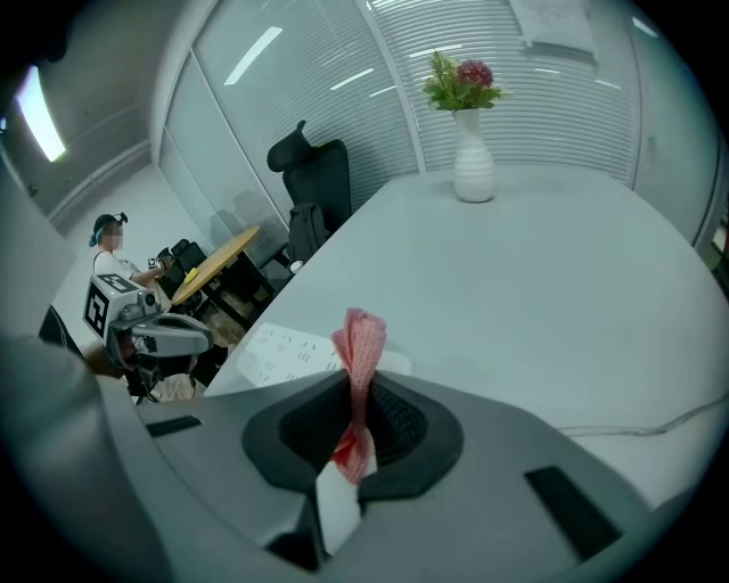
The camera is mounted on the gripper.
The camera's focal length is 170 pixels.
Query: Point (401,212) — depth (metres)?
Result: 0.426
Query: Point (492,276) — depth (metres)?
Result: 0.195
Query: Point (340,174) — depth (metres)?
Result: 0.710
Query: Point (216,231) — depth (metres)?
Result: 2.037
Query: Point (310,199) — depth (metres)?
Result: 0.906
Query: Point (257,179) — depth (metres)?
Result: 1.084
